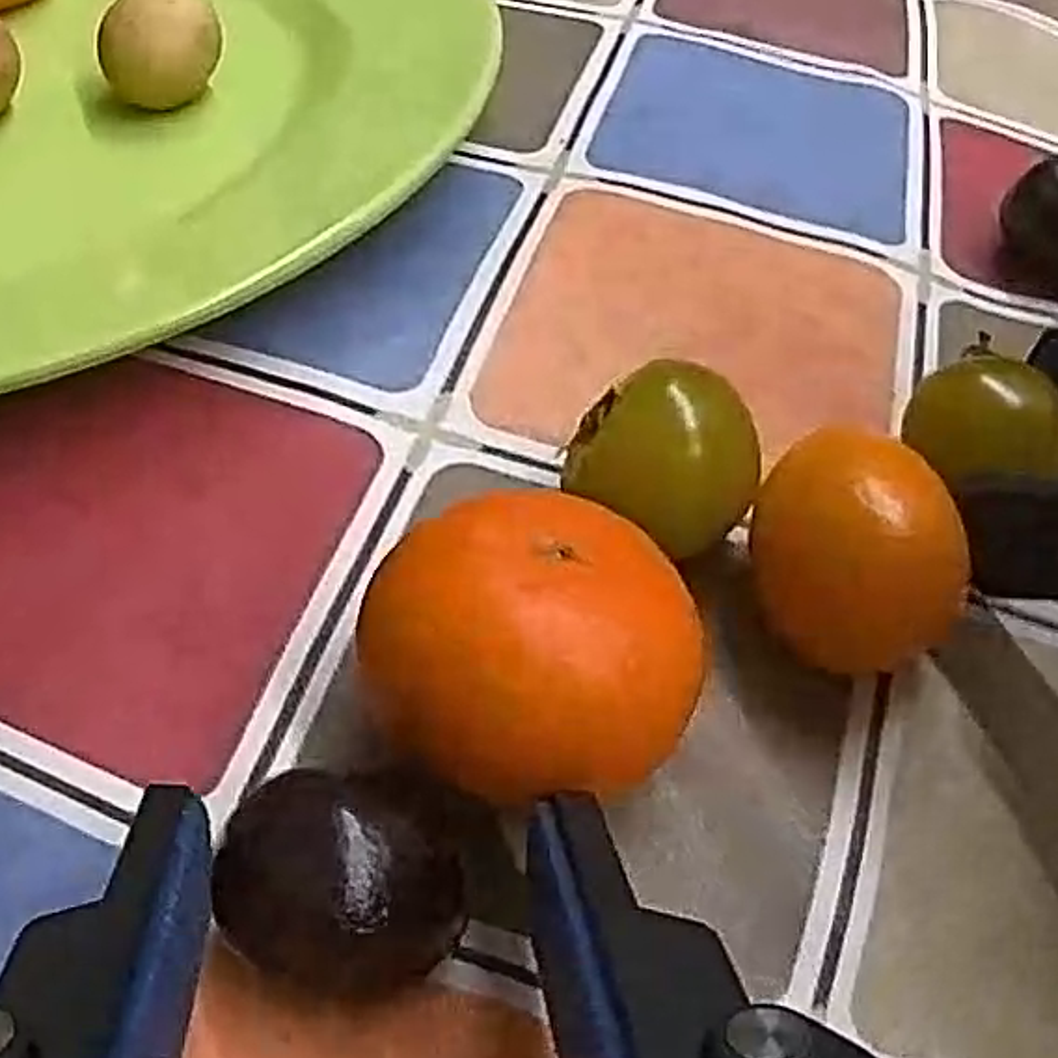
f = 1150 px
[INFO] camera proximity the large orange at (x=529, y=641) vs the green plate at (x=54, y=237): the large orange
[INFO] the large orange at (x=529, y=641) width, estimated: 0.039 m
